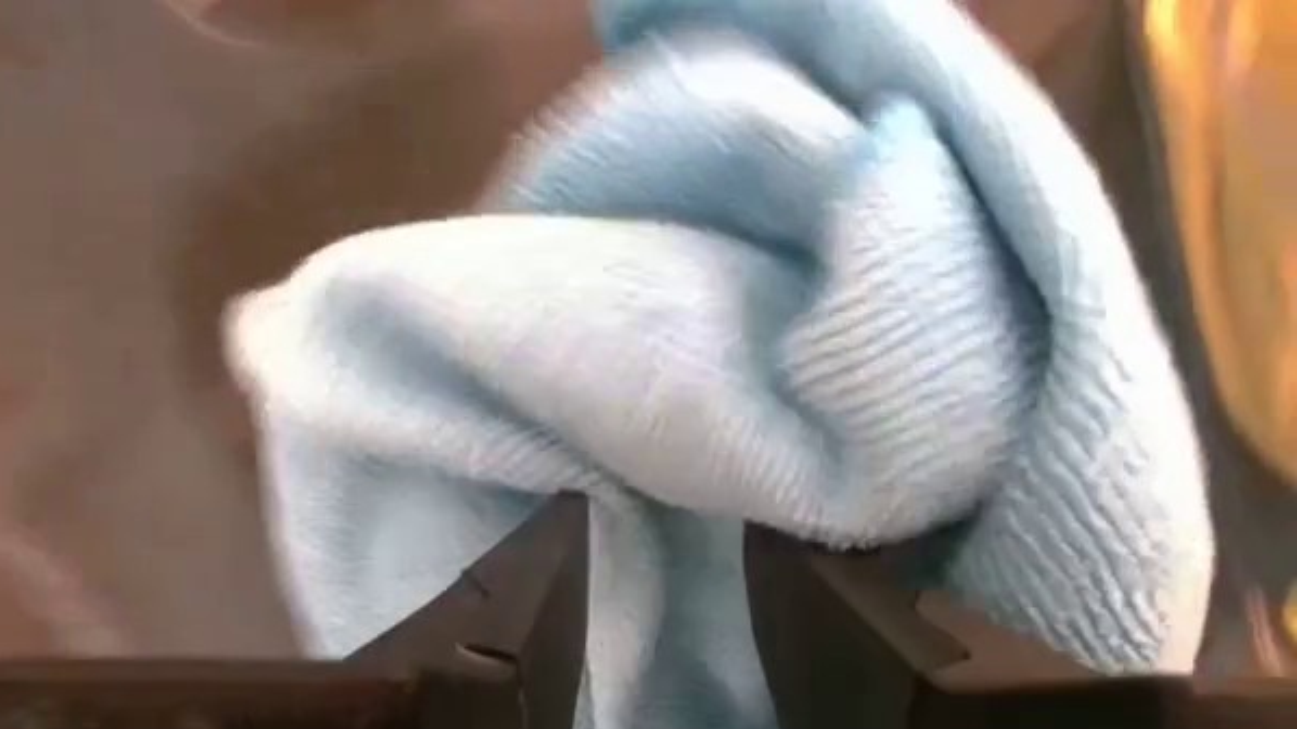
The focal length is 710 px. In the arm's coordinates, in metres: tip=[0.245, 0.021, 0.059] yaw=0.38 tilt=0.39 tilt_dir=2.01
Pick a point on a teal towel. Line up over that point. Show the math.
Teal towel: at (779, 326)
Spot straight below the gripper: (674, 513)
Error right in the picture ≈ 0.011 m
Error up in the picture ≈ 0.026 m
Picture right, in the arm's axes = (cos(yaw), sin(yaw)) = (cos(0.38), sin(0.38)) = (0.929, 0.371)
Picture up, in the arm's axes = (-sin(yaw), cos(yaw)) = (-0.371, 0.929)
Move = error right × picture right + error up × picture up = 0.011 × (0.929, 0.371) + 0.026 × (-0.371, 0.929) = (0.001, 0.028) m
Target = tip + move = (0.245, 0.021) + (0.001, 0.028) = (0.246, 0.049) m
Length of the move = √(0.001² + 0.028²) = 0.028 m
Already lined up (within 0.02 m)? 0.028 ≥ 0.02, so no
